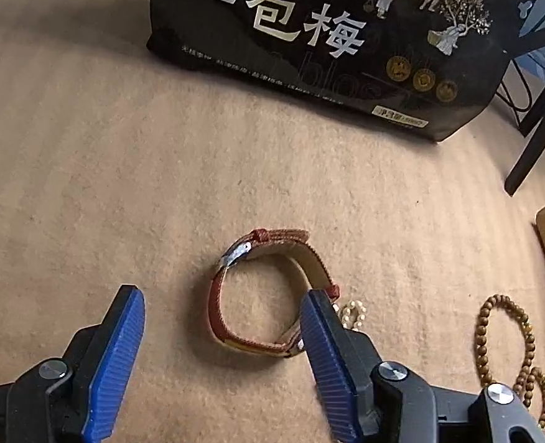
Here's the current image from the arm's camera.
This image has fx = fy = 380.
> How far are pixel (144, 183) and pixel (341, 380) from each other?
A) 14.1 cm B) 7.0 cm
A) 14.1 cm
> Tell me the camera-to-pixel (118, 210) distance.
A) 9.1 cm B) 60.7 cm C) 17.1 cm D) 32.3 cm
C) 17.1 cm
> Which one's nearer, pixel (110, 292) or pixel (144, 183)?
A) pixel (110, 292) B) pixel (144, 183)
A) pixel (110, 292)
